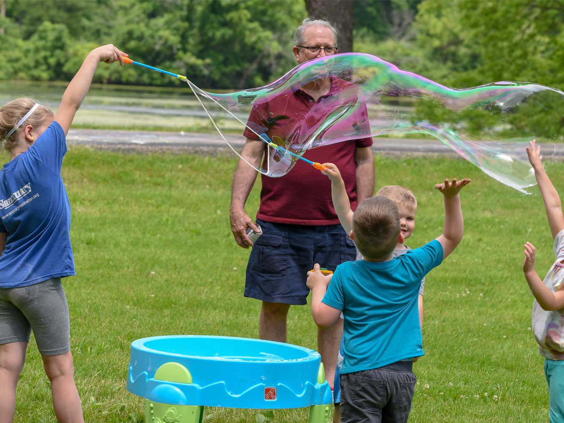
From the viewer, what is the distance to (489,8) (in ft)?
160

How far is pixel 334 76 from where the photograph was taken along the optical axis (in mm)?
8178

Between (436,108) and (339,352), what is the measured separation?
1.68m

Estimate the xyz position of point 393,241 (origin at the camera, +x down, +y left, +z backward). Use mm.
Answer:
(111, -411, -5677)

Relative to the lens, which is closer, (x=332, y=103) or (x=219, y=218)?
(x=332, y=103)

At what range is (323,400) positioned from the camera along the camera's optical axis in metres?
5.89

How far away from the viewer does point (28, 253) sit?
6.37 meters

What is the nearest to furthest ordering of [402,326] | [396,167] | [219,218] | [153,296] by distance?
[402,326]
[153,296]
[219,218]
[396,167]

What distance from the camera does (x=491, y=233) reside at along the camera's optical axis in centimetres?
1914

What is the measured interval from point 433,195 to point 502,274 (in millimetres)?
7327

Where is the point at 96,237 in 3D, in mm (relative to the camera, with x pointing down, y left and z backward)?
(282, 1982, -16500)

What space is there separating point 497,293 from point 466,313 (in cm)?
139

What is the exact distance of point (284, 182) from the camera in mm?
8141

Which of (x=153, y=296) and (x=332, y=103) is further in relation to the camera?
(x=153, y=296)

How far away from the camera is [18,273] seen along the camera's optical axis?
6.32 meters

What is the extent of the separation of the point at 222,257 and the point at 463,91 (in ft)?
26.2

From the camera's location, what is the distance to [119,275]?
46.0 feet

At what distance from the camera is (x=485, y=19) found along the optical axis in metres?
49.5

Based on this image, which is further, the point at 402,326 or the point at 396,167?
the point at 396,167

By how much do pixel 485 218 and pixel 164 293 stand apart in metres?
8.33

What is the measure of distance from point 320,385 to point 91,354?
403 cm

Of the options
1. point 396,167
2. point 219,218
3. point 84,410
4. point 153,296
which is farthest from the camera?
point 396,167

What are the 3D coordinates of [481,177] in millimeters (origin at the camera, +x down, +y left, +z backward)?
(-570, -3296, -25523)
